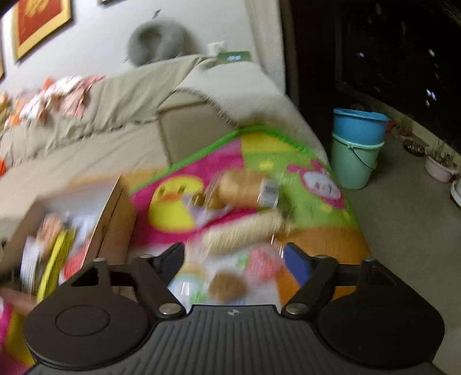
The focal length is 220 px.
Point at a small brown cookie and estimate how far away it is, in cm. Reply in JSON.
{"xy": [228, 287], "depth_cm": 19.5}
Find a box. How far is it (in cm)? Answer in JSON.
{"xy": [115, 213], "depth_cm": 23.6}
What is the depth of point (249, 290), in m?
0.20
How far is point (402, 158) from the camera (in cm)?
132.5
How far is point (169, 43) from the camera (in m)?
0.83
